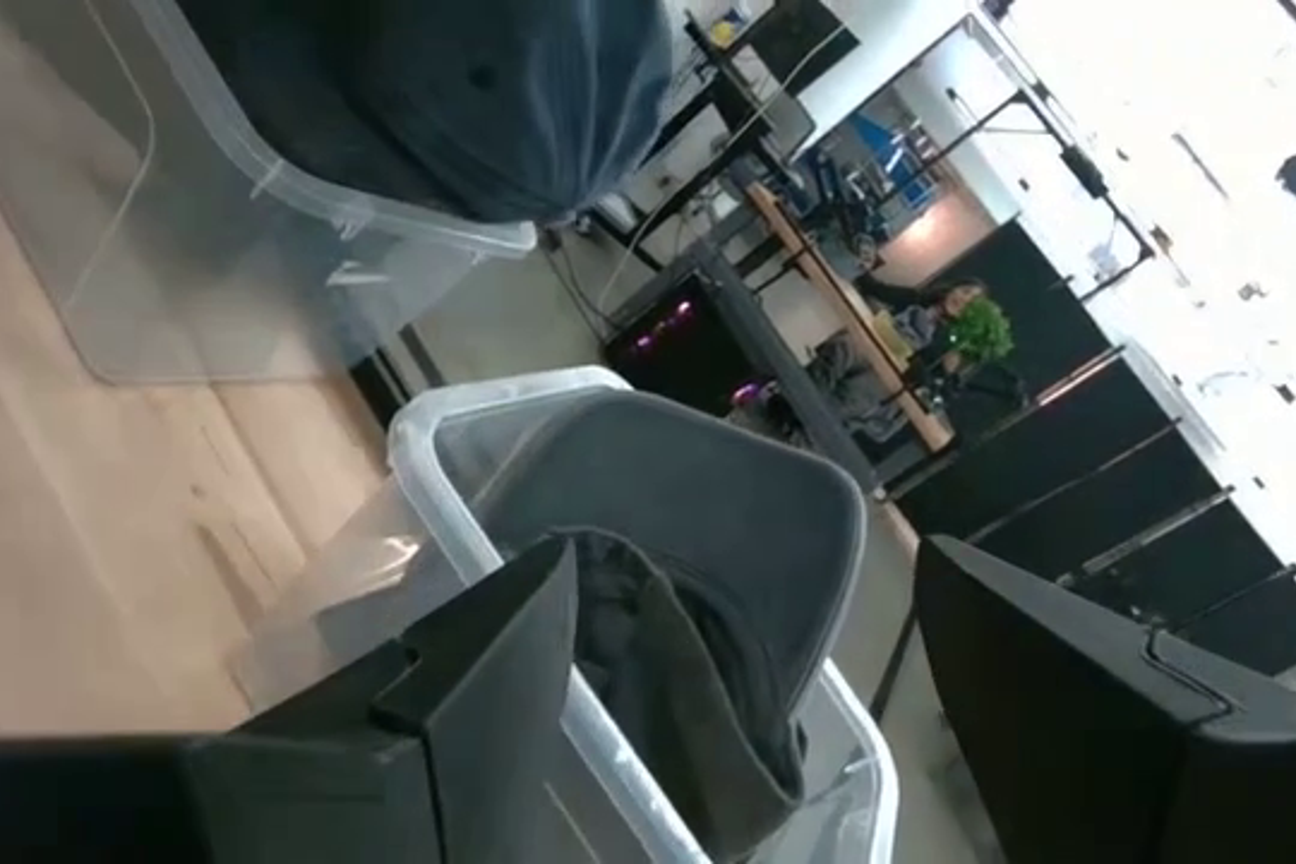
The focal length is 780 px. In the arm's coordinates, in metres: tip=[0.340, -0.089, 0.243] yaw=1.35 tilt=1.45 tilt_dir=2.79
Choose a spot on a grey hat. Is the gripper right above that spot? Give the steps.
Grey hat: pixel (697, 565)
Going straight down, the gripper lands: below the image
Gap right in the image ≈ 0.112 m
Gap up in the image ≈ 0.192 m
Image right, in the arm's axes = (cos(yaw), sin(yaw)) = (cos(1.35), sin(1.35)) = (0.219, 0.976)
Image up, in the arm's axes = (-sin(yaw), cos(yaw)) = (-0.976, 0.219)
Move = gap right · image right + gap up · image up = 0.112 · (0.219, 0.976) + 0.192 · (-0.976, 0.219) = (-0.163, 0.151) m
Goal = tip + move = (0.340, -0.089) + (-0.163, 0.151) = (0.177, 0.062) m
Distance to move = √((-0.163)² + 0.151²) = 0.222 m
Lined up (within 0.02 m)? 0.222 ≥ 0.02, so no
